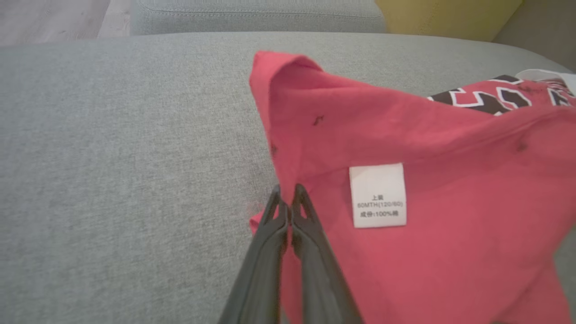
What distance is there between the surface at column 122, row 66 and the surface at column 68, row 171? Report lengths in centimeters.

About 11.1 centimeters

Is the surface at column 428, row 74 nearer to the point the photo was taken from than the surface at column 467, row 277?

Nope

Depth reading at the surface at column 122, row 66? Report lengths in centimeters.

About 17.9 centimeters

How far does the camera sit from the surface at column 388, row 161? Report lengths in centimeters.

About 11.3 centimeters

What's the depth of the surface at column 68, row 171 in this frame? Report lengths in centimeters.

About 11.5 centimeters

